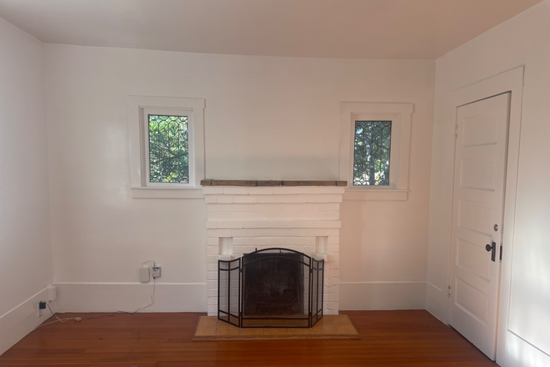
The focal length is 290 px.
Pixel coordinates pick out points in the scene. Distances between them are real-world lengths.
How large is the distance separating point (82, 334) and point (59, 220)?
1.11 metres

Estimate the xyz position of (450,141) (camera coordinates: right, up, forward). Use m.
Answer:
(1.69, 0.41, 2.76)

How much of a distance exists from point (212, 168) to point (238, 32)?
1285mm

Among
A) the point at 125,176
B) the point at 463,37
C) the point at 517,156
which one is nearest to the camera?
the point at 517,156

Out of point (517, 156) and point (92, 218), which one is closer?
point (517, 156)

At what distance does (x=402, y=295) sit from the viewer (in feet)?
10.2

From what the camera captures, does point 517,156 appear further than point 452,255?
No

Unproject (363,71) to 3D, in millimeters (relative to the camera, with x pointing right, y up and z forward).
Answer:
(917, 1159, 2953)

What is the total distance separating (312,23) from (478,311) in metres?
2.74

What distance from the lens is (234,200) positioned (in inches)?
111

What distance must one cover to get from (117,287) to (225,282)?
1.16 metres

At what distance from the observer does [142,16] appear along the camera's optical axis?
7.12 feet

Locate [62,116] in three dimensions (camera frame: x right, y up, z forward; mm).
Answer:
(-2090, 659, 2805)

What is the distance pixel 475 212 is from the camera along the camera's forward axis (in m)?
2.46

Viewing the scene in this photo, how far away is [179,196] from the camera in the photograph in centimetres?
292

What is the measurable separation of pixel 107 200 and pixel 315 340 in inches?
95.1

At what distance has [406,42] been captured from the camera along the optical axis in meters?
2.57

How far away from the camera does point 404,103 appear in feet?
9.81

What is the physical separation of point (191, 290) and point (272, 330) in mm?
959

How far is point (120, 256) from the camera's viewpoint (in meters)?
2.93

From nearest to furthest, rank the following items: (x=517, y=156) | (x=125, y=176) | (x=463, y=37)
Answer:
(x=517, y=156)
(x=463, y=37)
(x=125, y=176)

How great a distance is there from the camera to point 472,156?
249 cm
